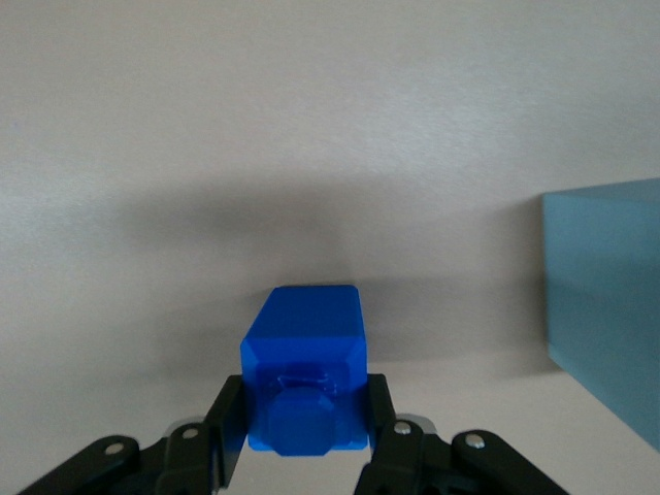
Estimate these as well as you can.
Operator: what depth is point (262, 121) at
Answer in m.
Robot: 0.202 meters
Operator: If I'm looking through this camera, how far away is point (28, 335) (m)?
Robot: 0.224 meters
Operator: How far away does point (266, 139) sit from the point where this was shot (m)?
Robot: 0.204 meters
